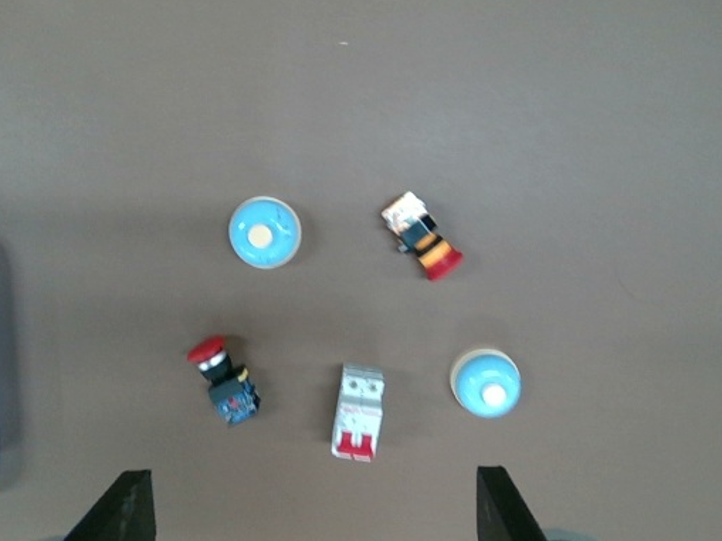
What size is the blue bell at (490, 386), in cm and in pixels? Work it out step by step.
Physical size ≈ 6.4 cm
Opposite edges: (460, 356), (511, 407)
Size in pixels = √((511 - 460)² + (407 - 356)²) = 72 px
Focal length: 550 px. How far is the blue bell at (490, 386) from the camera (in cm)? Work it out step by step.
Distance = focal length · physical size / size in pixels = 550 · 6.4 / 72 = 48.9 cm
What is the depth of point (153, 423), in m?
0.534
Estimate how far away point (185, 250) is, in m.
0.506
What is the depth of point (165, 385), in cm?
52.8
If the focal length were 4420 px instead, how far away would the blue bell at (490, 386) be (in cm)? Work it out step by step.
Distance = focal length · physical size / size in pixels = 4420 · 6.4 / 72 = 392.9 cm
